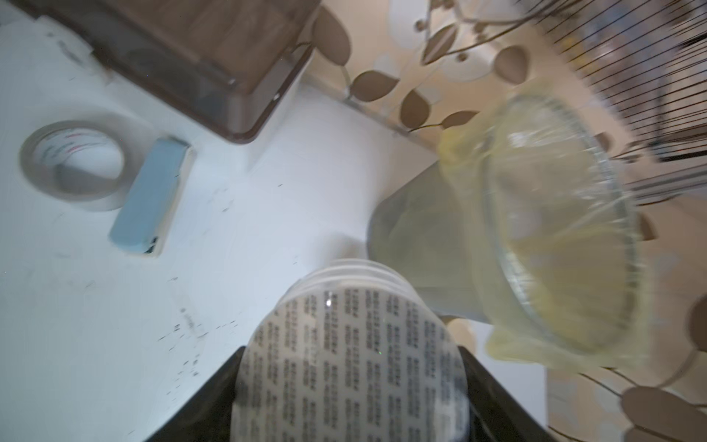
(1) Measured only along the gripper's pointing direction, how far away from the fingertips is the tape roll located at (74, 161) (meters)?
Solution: Around 0.255 meters forward.
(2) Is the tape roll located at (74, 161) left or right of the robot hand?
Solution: I'd say left.
